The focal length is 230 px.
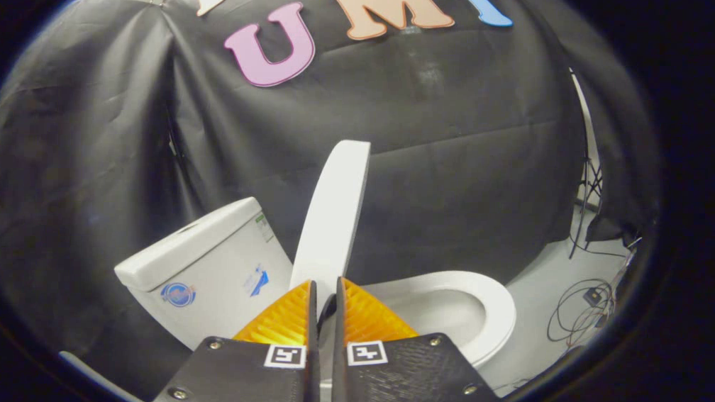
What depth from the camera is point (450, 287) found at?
418mm

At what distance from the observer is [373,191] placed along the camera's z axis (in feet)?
2.257

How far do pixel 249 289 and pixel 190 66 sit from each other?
3.008 ft

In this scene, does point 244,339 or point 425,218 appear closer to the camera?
point 244,339

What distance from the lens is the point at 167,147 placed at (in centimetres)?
53.7

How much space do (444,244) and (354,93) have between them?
59.5 cm

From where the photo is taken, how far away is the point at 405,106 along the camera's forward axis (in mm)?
593

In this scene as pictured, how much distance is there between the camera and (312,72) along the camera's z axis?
0.592 meters

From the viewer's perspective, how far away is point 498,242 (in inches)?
27.06

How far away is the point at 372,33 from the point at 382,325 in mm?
756

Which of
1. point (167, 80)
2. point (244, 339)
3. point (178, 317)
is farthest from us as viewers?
point (167, 80)

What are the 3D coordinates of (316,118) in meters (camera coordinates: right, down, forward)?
(-0.117, -0.281, 0.639)

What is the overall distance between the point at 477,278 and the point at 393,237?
358 millimetres

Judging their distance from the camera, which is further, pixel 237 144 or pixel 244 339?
pixel 237 144

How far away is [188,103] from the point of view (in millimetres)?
581

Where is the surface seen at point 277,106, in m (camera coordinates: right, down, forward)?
(-0.241, -0.340, 0.640)

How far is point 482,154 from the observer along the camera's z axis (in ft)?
1.965

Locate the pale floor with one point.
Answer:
[538, 291]
